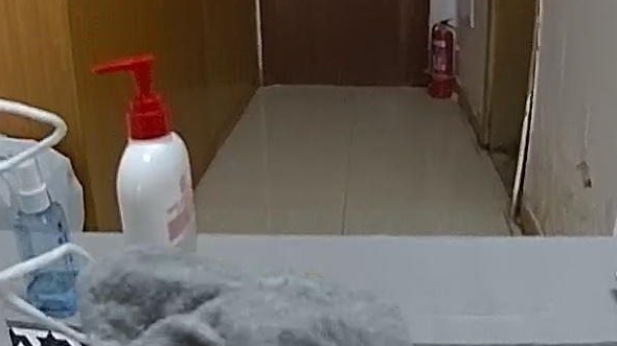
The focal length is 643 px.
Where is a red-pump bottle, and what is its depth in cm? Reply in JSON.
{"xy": [154, 183], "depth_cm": 40.2}
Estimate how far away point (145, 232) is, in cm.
40.9
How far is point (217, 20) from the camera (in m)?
2.875
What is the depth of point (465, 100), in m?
3.269
